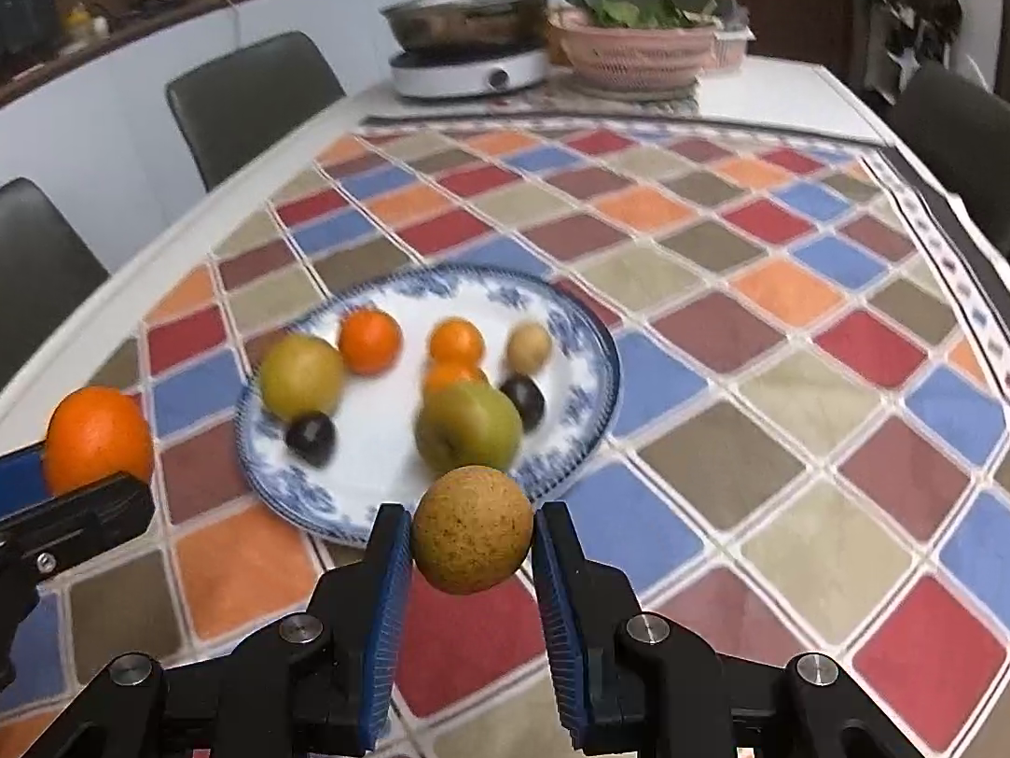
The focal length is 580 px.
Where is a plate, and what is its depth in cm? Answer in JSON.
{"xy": [377, 466], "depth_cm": 28.8}
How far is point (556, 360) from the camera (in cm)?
32.5
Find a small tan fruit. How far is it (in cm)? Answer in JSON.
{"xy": [527, 348], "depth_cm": 31.4}
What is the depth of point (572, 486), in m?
0.267
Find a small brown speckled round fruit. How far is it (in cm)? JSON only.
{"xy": [470, 529], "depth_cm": 11.1}
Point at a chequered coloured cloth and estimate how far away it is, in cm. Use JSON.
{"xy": [848, 457], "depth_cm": 25.0}
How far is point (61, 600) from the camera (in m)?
0.239
